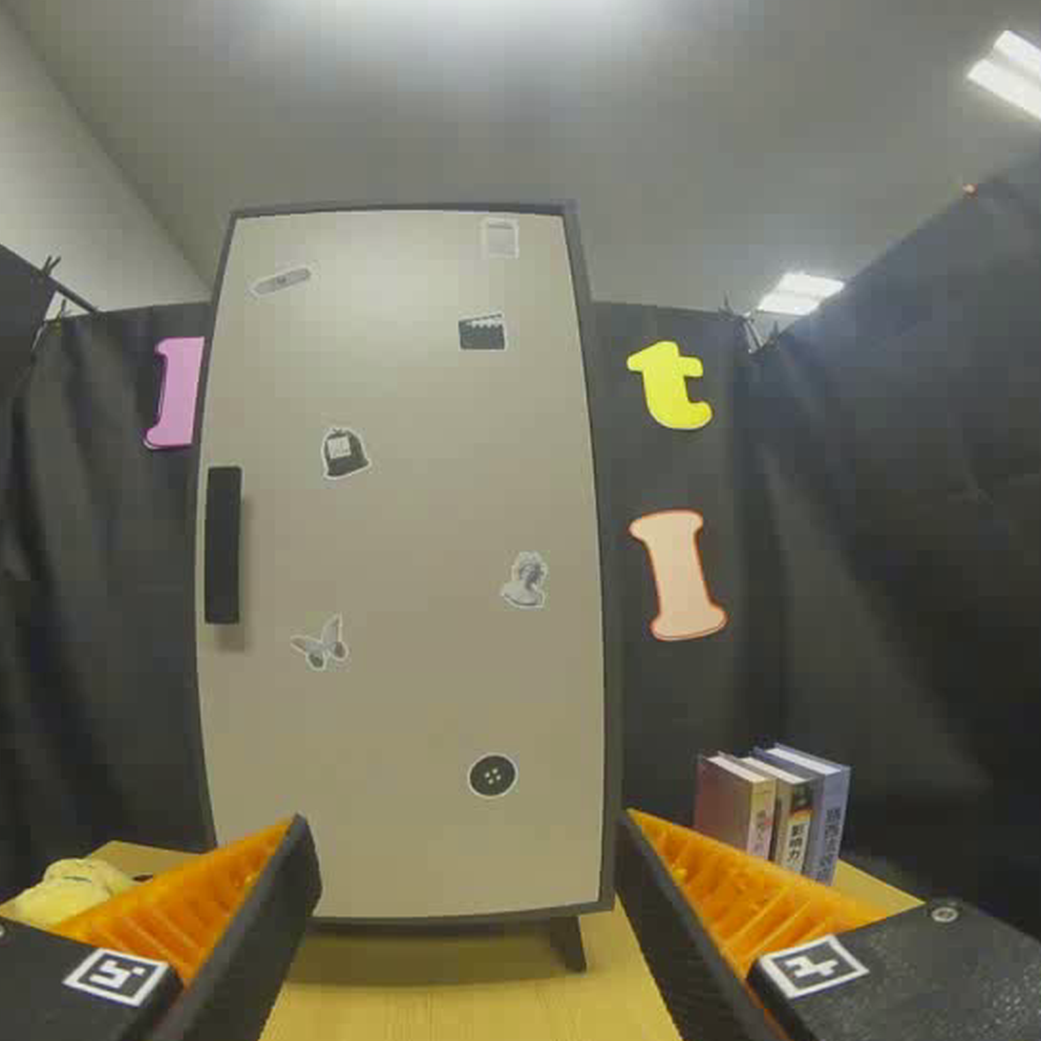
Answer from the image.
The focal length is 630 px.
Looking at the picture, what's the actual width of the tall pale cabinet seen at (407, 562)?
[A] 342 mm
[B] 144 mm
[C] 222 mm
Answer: A
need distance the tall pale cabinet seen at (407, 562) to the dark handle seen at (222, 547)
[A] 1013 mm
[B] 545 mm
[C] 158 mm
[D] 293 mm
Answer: C
